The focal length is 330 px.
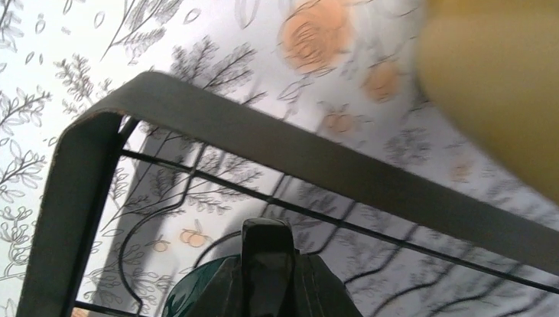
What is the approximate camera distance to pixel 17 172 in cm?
15.2

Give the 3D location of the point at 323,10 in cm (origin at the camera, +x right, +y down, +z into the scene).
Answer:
(1.8, -6.2, 13.8)

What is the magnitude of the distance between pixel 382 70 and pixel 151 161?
117mm

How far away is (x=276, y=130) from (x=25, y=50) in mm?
109

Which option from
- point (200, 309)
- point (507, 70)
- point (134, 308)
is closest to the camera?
point (200, 309)

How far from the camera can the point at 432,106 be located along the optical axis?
0.16 metres

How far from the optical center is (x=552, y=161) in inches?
3.07

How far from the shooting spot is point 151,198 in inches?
6.54

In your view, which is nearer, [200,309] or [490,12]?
[200,309]

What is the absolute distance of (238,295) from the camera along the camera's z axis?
0.07 meters

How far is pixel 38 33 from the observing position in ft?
0.42

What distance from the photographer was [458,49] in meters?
0.11

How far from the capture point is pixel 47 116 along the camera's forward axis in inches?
5.61

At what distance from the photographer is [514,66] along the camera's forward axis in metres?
0.08

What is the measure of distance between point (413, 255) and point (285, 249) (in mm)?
151

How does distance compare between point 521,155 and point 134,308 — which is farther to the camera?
point 134,308

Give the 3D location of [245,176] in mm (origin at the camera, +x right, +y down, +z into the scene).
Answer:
(-18, 9, 167)

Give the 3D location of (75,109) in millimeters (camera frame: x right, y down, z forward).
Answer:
(-92, -22, 143)

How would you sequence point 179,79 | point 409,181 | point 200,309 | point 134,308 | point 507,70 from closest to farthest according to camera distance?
point 200,309, point 507,70, point 179,79, point 409,181, point 134,308

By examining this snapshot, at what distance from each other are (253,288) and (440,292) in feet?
0.64

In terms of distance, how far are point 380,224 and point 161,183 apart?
12.2 centimetres

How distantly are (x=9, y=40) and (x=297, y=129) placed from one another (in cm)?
12.7

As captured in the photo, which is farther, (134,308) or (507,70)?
(134,308)
